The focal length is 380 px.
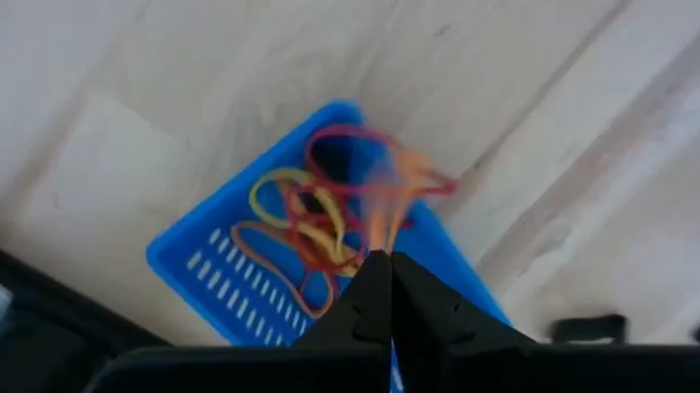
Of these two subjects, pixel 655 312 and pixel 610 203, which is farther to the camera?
pixel 655 312

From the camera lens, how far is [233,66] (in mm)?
192

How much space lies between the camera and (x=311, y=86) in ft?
0.647

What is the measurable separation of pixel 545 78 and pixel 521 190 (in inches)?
2.52

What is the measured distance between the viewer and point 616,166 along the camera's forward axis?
0.719 ft

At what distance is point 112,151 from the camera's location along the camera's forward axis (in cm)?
20.3

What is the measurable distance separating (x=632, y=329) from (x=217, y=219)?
0.284m

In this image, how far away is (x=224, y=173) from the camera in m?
0.210

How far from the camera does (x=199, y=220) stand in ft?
0.534

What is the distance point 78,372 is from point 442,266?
20.9 centimetres

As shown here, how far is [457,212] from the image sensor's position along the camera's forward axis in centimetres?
22.4

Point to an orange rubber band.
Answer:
(392, 195)

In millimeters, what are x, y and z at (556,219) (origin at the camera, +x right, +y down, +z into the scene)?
(127, 14, 228)

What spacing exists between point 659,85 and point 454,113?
11.6cm

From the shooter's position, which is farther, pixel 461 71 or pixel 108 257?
pixel 108 257

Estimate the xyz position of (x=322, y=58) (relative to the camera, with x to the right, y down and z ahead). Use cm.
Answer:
(-1.4, -7.1, 19.3)

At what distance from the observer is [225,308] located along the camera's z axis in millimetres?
184

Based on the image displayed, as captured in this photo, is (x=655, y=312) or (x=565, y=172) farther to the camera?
(x=655, y=312)
